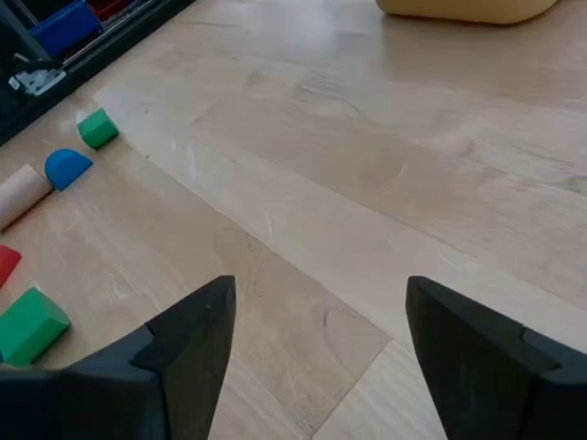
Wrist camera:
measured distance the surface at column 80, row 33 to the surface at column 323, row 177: 143 inches
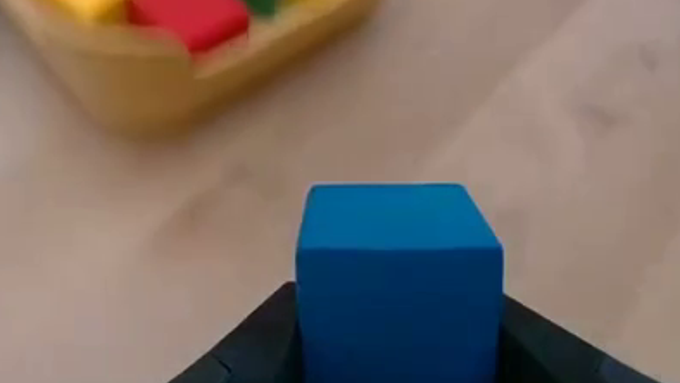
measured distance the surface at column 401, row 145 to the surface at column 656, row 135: 5 inches
